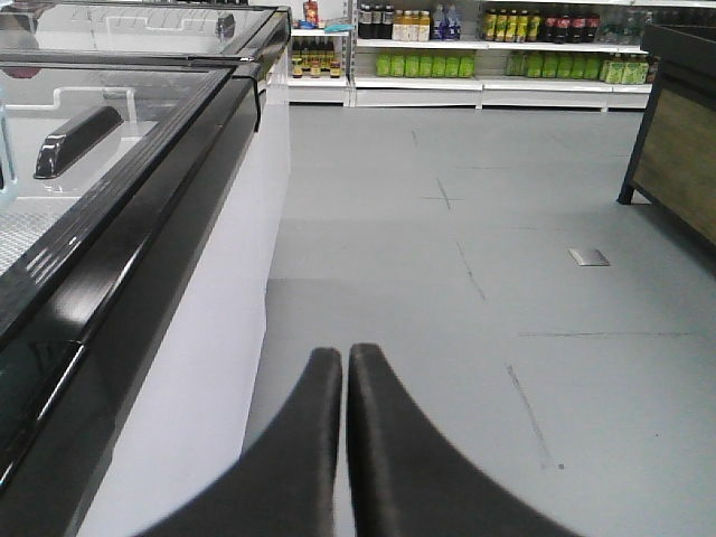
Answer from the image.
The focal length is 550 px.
Operator: Give me the depth of the spot at pixel (177, 173).
Robot: The depth is 0.47 metres.
Operator: Need depth of the spot at pixel (463, 449) from the camera.
Robot: It's roughly 1.27 metres from the lens.
Operator: Identify whichever of the spot at pixel (178, 144) and the spot at pixel (570, 142) lies farther from the camera.
Robot: I'd go with the spot at pixel (570, 142).
Operator: Which is more close to camera, the spot at pixel (651, 238) or the spot at pixel (589, 309)?
Robot: The spot at pixel (589, 309) is nearer the lens.
